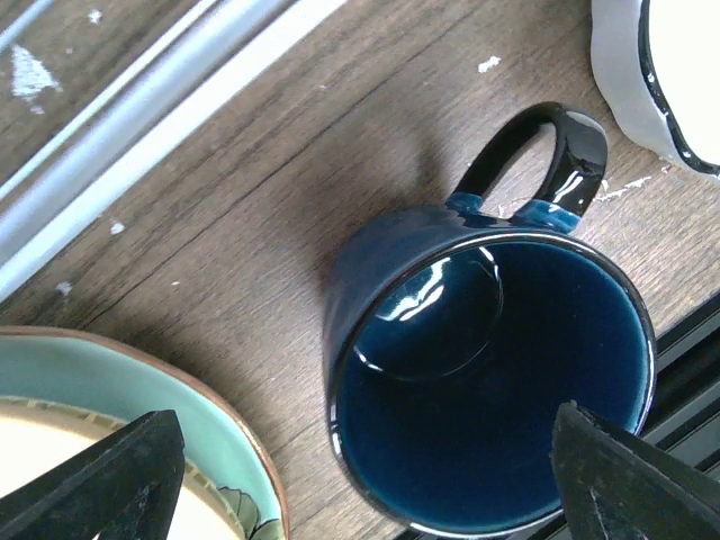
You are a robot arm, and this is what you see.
Would a person facing the camera need to reach to their right to get the dark blue mug at x=474, y=321?
No

Which half of the frame is the worse place to drop a tool that must not touch the dark blue mug at x=474, y=321, left or right?
Right

